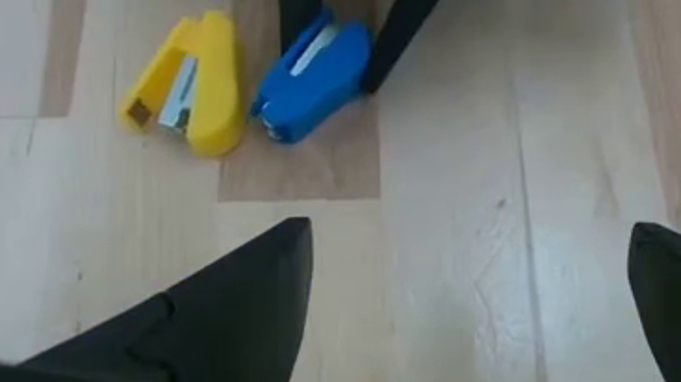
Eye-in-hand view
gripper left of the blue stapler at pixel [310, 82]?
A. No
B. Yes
A
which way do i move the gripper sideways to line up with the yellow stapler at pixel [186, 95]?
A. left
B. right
A
